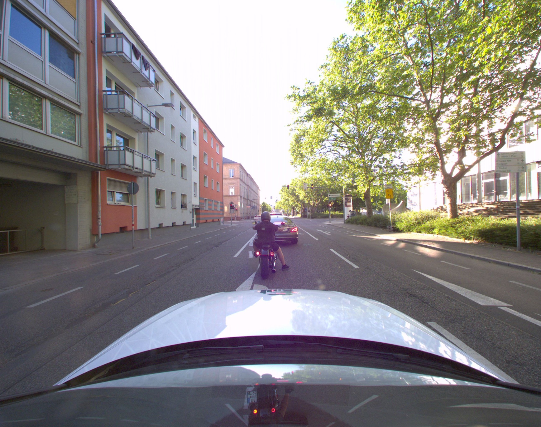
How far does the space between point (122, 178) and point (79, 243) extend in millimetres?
3961

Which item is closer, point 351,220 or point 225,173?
point 351,220

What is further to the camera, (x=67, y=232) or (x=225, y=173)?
(x=225, y=173)

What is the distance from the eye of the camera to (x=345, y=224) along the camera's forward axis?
2417 cm

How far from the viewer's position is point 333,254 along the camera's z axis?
7.39 m

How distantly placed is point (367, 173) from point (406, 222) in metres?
6.66

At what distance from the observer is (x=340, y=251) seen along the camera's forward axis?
26.5 ft

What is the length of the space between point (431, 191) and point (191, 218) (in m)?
32.0

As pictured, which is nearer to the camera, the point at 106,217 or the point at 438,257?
the point at 438,257

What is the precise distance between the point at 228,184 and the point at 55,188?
40037mm

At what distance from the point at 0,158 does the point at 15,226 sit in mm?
4553

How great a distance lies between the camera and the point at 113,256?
26.8ft

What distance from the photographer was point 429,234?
1168cm

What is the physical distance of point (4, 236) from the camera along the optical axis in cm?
849

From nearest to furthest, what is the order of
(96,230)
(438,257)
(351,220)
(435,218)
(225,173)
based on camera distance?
(438,257), (96,230), (435,218), (351,220), (225,173)

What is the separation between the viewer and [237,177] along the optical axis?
159ft

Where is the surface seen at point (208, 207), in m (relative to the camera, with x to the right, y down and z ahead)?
(-8.11, -0.58, 25.05)

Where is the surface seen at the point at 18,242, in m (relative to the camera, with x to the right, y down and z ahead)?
(-11.45, 1.34, 9.07)

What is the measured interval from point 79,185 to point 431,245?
15.8 metres

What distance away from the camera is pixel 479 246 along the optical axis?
8.15 metres

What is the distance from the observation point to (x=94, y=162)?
31.2ft

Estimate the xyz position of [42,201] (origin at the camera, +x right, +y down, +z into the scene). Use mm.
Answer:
(-10416, -497, 9083)

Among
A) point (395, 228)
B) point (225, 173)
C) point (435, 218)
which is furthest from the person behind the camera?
point (225, 173)
